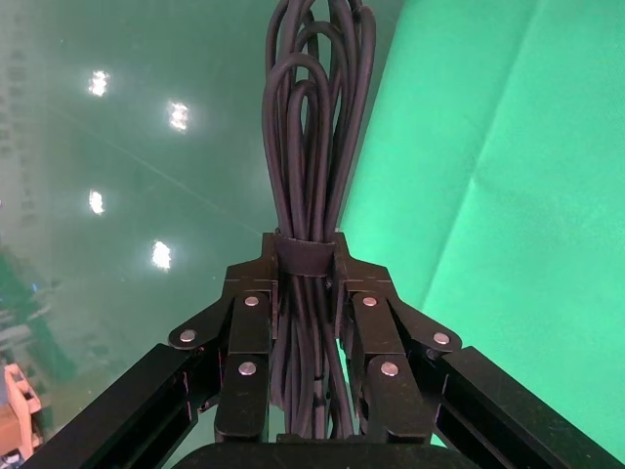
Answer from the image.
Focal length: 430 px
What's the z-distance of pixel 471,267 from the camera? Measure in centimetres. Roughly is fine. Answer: About 37 cm from the camera.
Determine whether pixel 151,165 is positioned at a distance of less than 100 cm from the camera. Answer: Yes
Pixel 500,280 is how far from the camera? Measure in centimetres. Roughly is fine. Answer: Its depth is about 36 cm.
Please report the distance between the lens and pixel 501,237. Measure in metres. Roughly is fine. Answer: 0.35 m from the camera.
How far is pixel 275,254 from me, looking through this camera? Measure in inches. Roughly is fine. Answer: Depth: 6 in.
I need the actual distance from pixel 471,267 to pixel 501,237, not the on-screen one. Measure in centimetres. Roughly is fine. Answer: About 4 cm.
